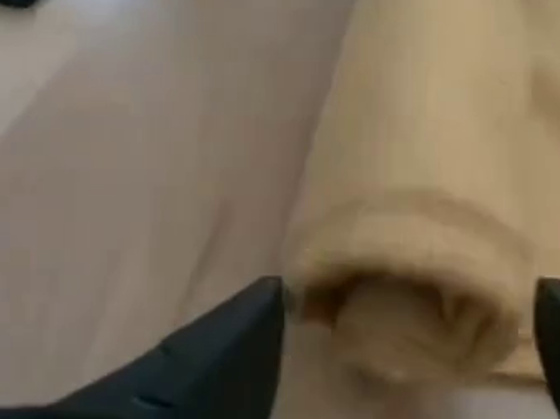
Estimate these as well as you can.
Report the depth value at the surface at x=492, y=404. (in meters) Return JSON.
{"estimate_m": 0.119}
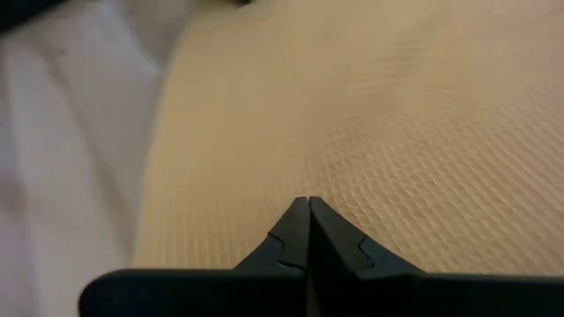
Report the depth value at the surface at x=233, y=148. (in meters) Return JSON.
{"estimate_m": 0.137}
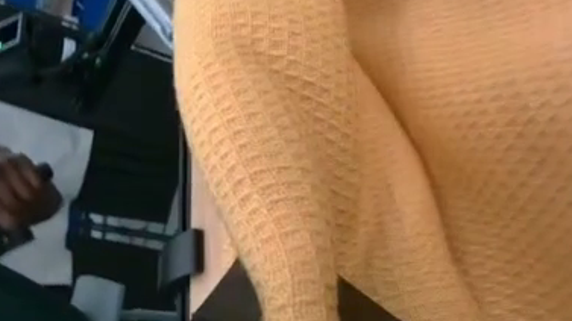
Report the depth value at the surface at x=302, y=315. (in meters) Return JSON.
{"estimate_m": 0.072}
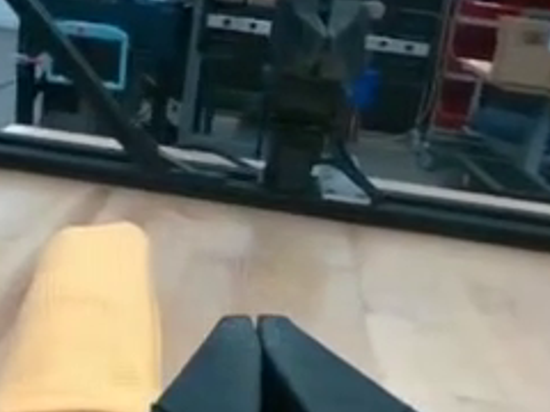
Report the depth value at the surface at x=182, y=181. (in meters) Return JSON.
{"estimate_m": 0.747}
